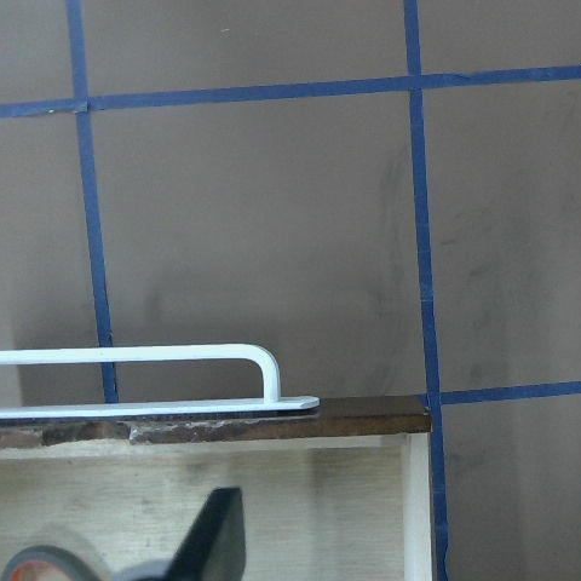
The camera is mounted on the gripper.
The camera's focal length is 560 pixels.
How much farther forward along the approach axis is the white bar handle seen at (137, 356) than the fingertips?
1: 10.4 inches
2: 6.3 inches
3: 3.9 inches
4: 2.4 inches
1: 10.4 inches
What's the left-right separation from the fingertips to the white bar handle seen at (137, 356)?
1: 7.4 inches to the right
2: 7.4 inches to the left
2: 7.4 inches to the left
